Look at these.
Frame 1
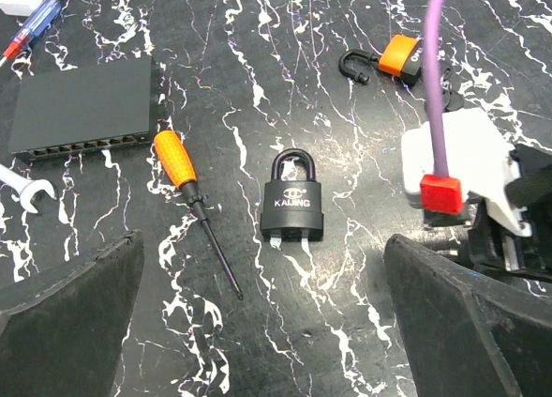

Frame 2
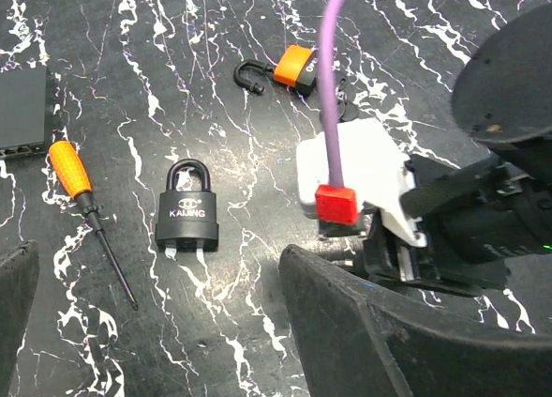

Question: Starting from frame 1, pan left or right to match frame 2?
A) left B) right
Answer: B

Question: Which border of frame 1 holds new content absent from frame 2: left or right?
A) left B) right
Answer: A

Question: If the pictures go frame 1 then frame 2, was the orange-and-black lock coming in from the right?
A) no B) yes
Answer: B

